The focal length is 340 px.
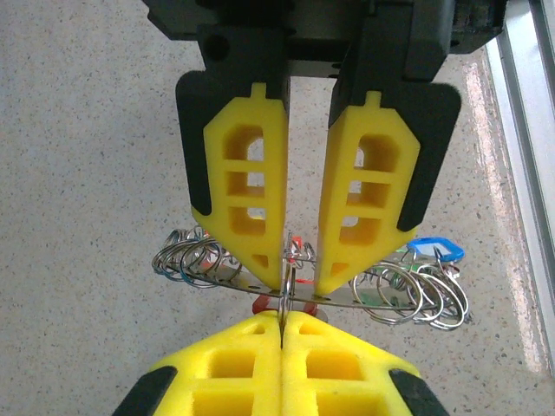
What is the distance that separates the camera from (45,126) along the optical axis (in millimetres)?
430

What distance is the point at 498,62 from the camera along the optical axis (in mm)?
295

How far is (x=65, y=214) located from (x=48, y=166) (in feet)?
0.22

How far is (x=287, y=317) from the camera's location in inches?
3.32

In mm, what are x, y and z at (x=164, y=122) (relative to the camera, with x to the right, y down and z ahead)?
(-129, -97, 383)

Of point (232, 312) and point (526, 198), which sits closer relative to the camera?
point (526, 198)

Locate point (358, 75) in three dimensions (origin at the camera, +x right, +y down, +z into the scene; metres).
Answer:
(0.018, -0.029, 0.075)

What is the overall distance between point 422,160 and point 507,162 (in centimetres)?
26.5

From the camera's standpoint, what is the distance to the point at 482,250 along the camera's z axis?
0.962ft

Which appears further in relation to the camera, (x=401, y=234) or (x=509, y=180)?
(x=509, y=180)

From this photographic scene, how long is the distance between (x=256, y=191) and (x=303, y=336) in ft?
0.14

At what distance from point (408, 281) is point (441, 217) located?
22.2 cm

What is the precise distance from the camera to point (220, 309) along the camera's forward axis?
1.170 feet

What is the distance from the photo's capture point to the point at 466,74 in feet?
0.99

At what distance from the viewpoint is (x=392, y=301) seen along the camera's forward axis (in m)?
0.11

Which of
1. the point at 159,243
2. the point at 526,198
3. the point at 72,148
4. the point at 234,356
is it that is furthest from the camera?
the point at 72,148

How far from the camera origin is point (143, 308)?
0.38 m
